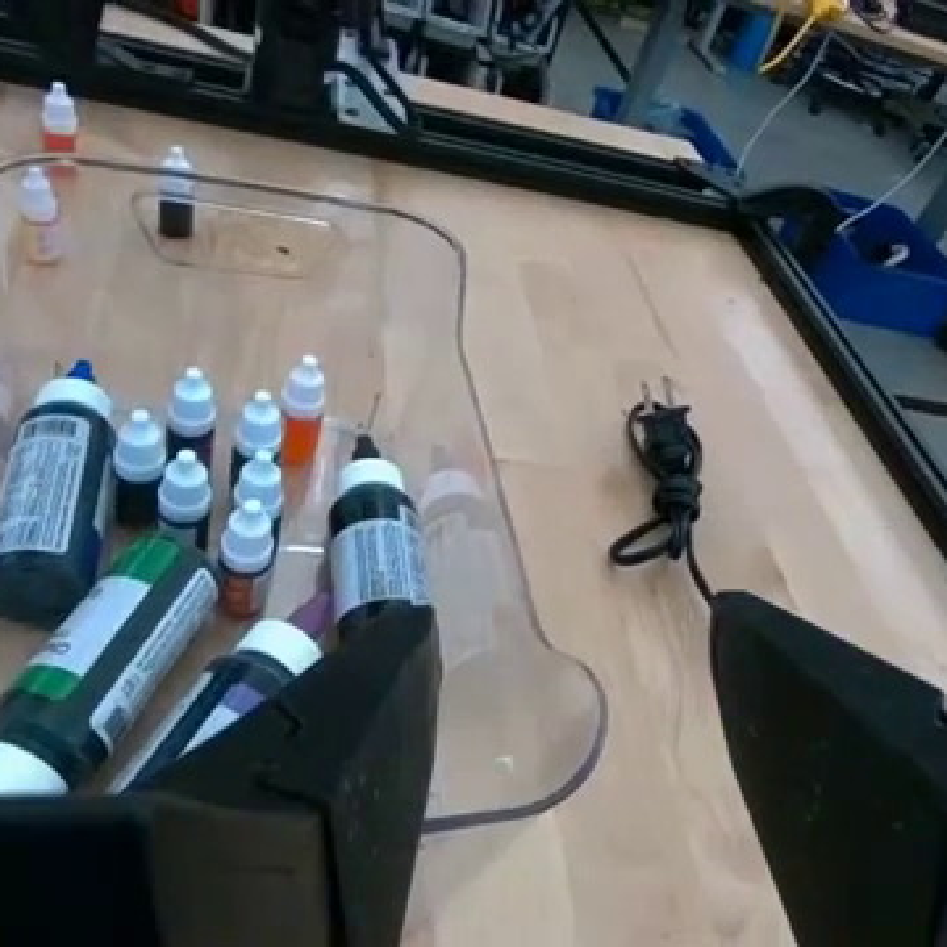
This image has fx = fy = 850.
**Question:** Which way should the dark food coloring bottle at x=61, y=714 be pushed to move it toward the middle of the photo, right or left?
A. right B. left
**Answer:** A

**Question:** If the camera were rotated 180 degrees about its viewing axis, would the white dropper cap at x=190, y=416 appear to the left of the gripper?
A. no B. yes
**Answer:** A

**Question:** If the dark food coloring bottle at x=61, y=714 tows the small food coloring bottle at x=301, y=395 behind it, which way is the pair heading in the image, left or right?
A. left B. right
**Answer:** A

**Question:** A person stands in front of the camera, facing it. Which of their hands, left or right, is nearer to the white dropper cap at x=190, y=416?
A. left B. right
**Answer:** B

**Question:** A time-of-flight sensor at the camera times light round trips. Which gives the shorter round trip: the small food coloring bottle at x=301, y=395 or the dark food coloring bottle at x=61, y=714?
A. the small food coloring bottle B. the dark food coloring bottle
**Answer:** B

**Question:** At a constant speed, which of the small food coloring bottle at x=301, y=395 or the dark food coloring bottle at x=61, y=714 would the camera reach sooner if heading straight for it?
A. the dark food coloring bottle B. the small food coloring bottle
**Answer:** A

